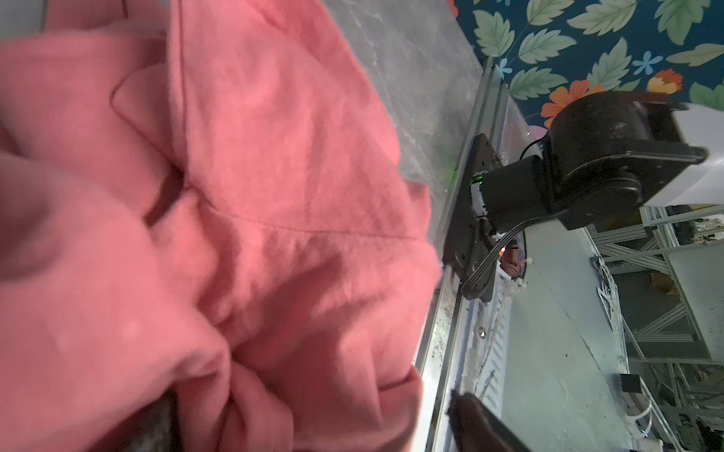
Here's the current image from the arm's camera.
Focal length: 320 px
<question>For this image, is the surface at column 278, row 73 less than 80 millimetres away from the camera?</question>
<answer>No</answer>
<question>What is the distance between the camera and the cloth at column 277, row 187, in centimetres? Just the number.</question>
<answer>10.0</answer>
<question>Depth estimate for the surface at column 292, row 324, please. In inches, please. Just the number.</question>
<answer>3.8</answer>
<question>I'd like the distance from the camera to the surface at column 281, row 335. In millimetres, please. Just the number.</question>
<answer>97</answer>
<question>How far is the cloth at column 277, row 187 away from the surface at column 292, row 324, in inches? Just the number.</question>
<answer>1.6</answer>
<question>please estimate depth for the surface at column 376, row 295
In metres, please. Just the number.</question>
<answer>0.103</answer>
